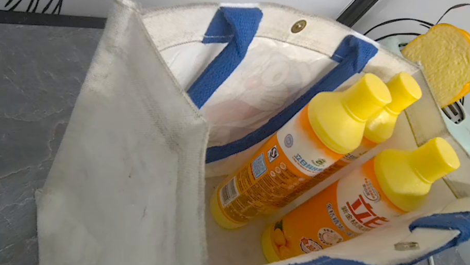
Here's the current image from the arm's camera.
Suppose the yellow cap seen at (407, 171) gets packed so it sits right over the orange dish soap bottle seen at (321, 135). In the photo, does the yellow cap seen at (407, 171) move left or right?
Answer:
left
With pixel x increasing to the right, is the yellow cap seen at (407, 171)'s x-coordinate minus the image centre's x negative or positive?
Answer:
positive
